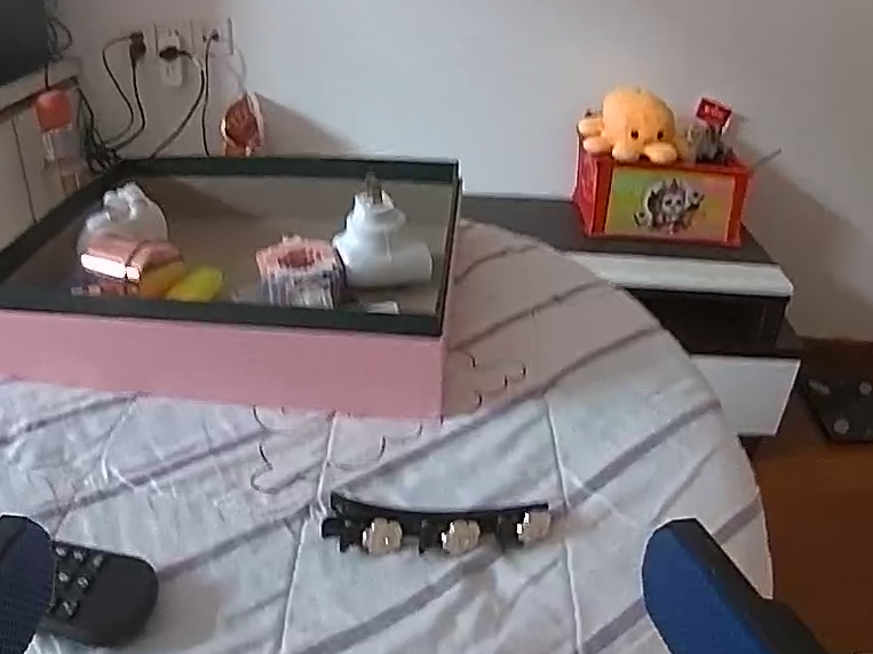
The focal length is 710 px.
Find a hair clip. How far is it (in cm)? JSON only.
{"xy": [359, 525], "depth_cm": 27.3}
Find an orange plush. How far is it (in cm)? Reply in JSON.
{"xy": [633, 122], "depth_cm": 117.3}
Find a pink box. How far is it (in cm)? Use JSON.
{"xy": [347, 360], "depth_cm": 34.0}
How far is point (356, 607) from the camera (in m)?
0.248
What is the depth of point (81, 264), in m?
0.477
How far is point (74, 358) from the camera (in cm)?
37.3
